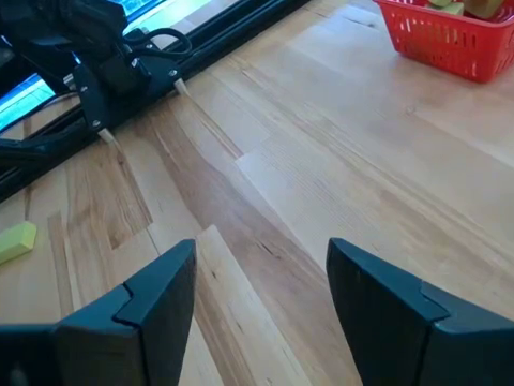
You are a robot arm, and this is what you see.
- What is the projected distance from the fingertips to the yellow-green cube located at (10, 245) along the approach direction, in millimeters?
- 201 millimeters
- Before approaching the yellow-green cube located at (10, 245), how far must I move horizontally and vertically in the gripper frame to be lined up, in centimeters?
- 22.9 centimeters left / 10.8 centimeters down
